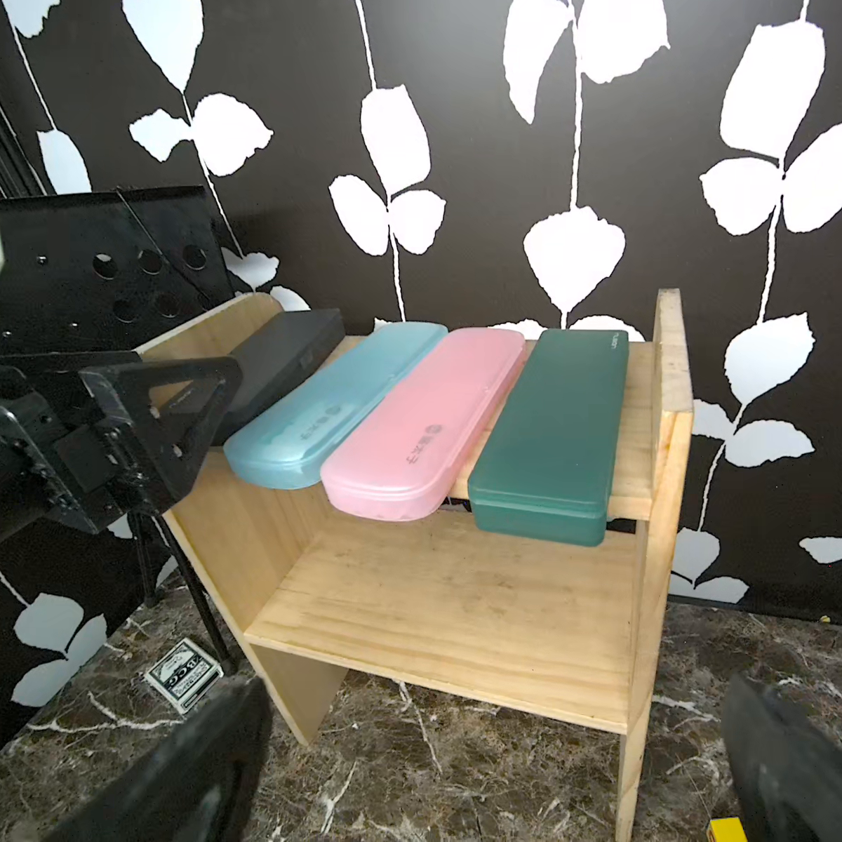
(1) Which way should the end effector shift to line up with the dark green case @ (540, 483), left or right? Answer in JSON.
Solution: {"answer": "right"}
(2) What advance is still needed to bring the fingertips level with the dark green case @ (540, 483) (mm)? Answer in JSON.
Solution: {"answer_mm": 134}
